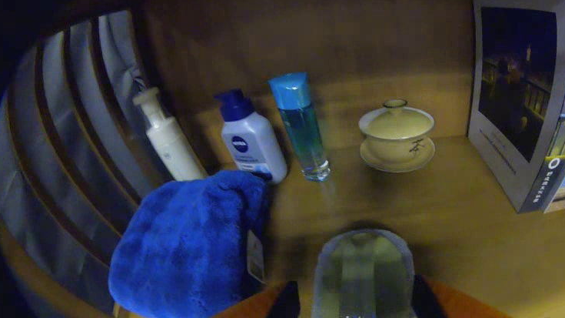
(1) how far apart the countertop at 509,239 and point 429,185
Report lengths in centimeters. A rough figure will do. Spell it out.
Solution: thirteen centimetres
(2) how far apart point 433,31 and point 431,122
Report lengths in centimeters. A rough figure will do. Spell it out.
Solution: fifteen centimetres
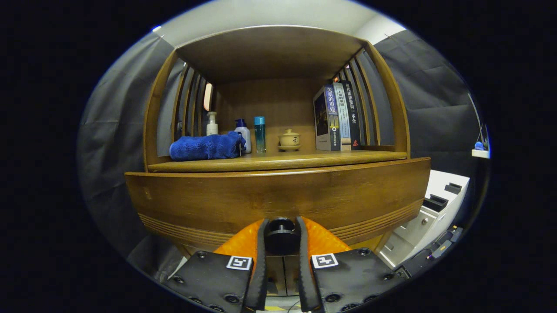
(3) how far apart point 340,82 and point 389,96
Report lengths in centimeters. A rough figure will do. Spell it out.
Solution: twenty-two centimetres
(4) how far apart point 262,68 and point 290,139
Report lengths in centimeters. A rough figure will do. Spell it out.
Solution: thirty-seven centimetres
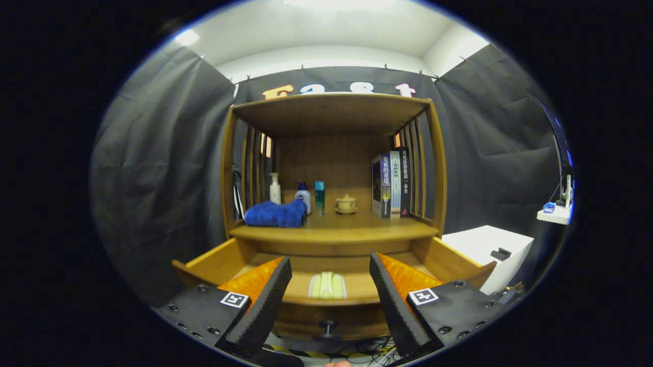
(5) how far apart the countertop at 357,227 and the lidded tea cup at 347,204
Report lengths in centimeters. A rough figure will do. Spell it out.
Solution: twenty-two centimetres
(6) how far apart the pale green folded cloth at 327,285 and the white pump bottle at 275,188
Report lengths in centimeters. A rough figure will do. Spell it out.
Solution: fifty-one centimetres
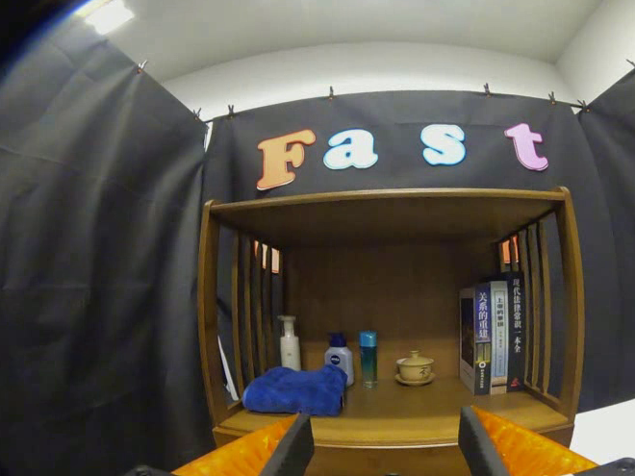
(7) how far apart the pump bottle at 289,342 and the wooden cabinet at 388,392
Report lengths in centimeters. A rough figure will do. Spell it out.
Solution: twenty-eight centimetres
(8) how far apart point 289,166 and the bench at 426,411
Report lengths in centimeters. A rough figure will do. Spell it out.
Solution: one hundred forty-nine centimetres
